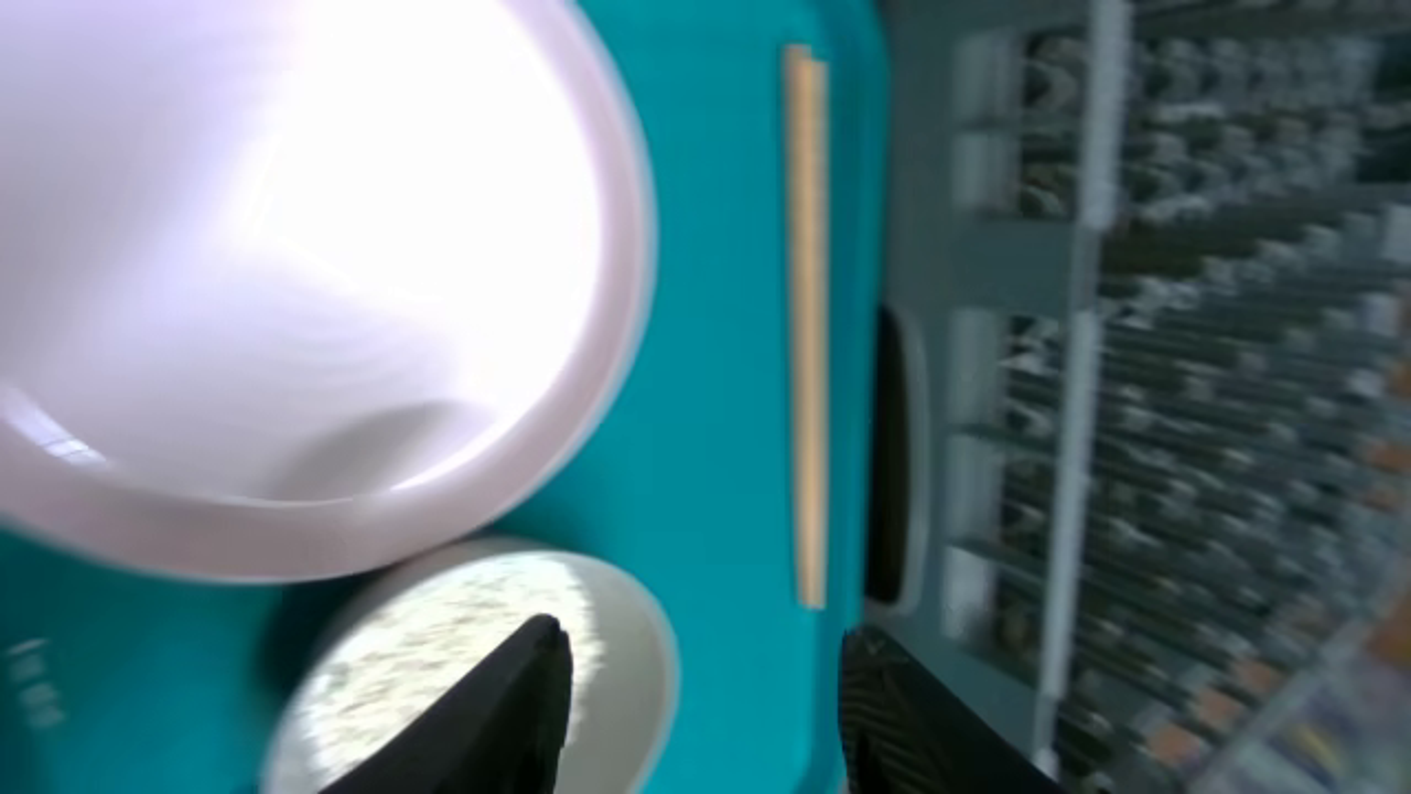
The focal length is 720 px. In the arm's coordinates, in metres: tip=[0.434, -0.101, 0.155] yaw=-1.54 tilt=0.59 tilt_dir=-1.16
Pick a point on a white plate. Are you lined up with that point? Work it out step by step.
White plate: at (331, 212)
Spot straight below the gripper: (442, 401)
Error right in the image ≈ -0.025 m
Error up in the image ≈ 0.057 m
Image right, in the arm's axes = (cos(yaw), sin(yaw)) = (cos(-1.54), sin(-1.54)) = (0.031, -1.000)
Image up, in the arm's axes = (-sin(yaw), cos(yaw)) = (1.000, 0.031)
Move = error right × image right + error up × image up = -0.025 × (0.031, -1.000) + 0.057 × (1.000, 0.031) = (0.056, 0.027) m
Target = tip + move = (0.434, -0.101) + (0.056, 0.027) = (0.490, -0.074) m
Length of the move = √(0.056² + 0.027²) = 0.062 m
Lined up (within 0.02 m)? 0.062 ≥ 0.02, so no
